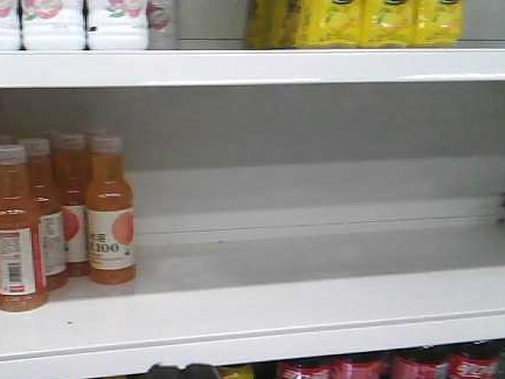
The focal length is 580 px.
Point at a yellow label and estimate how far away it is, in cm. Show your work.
Position in the image: (387, 18)
Opposite edges: (362, 23), (413, 23)
Size in pixels = 413 - 362 = 51 px
True size: about 5.9 cm
Distance from the camera = focal length * true size / size in pixels = 580 * 5.9 / 51 = 67.1 cm
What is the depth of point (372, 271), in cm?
84.1
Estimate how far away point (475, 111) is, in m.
0.987
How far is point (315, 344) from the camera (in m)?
0.670
